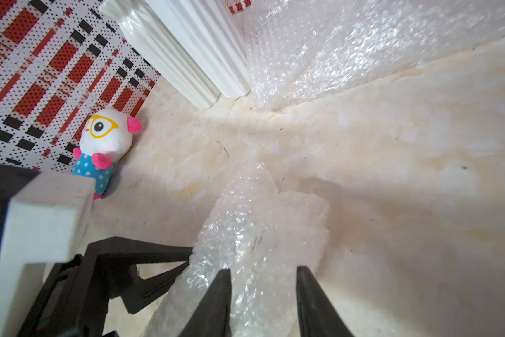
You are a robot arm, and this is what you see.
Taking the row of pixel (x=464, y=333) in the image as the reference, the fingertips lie above it.
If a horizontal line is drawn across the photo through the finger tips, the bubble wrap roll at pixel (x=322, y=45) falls above it.
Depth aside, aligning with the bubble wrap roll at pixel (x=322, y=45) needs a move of 3 inches right and 4 inches up.
